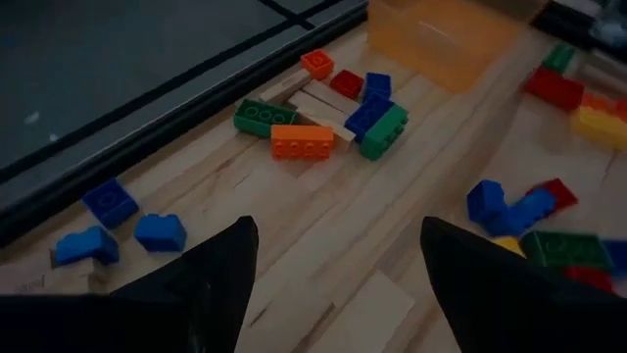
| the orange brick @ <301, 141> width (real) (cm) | 3 |
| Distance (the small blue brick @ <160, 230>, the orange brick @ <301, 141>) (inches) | 6 |
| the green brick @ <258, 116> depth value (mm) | 357 |
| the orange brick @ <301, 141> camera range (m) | 0.33 |
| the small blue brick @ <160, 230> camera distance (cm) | 26 |
